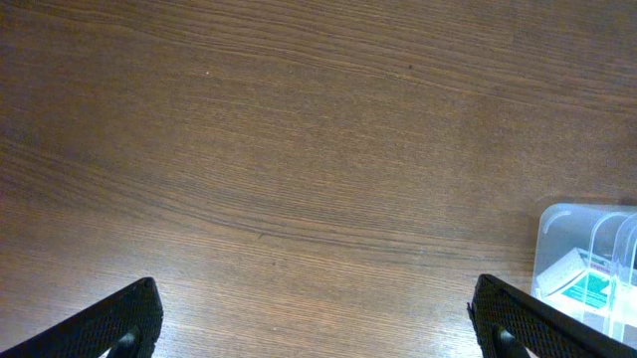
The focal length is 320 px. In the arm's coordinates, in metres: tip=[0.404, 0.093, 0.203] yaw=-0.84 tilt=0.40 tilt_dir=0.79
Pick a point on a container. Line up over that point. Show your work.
Container: pixel (584, 282)
Spot straight below the gripper: (324, 201)
Offset right in the image ≈ 0.227 m
Offset up in the image ≈ -0.064 m
Image right, in the arm's axes = (cos(yaw), sin(yaw)) = (cos(-0.84), sin(-0.84)) = (0.667, -0.745)
Image up, in the arm's axes = (-sin(yaw), cos(yaw)) = (0.745, 0.667)
Move = offset right × image right + offset up × image up = 0.227 × (0.667, -0.745) + (-0.064) × (0.745, 0.667) = (0.104, -0.212) m
Target = tip + move = (0.404, 0.093) + (0.104, -0.212) = (0.508, -0.119) m
Distance to move = √(0.104² + (-0.212)²) = 0.236 m
Lined up before moving (within 0.02 m)? 0.236 ≥ 0.02, so no
